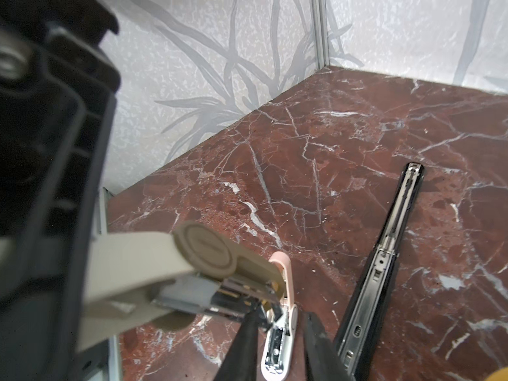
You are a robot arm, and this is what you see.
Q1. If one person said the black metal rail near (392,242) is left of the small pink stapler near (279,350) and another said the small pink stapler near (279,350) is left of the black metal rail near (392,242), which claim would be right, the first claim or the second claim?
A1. the second claim

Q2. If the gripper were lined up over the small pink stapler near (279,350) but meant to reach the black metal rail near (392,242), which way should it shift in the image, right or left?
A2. right

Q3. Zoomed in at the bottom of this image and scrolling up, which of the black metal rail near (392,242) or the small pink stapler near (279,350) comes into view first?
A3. the small pink stapler

